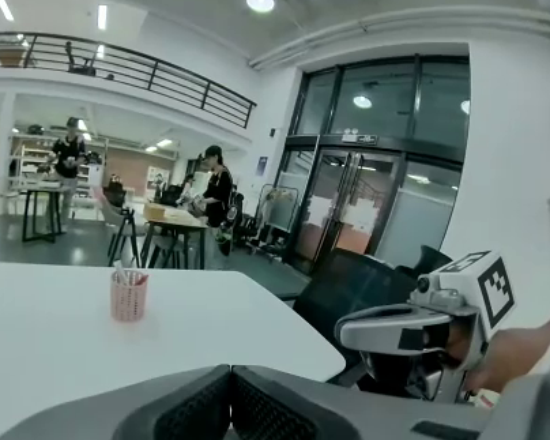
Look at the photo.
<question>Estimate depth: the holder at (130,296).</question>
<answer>34 centimeters</answer>
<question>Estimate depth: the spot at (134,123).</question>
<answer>399 centimeters</answer>
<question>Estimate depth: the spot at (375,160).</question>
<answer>353 centimeters</answer>
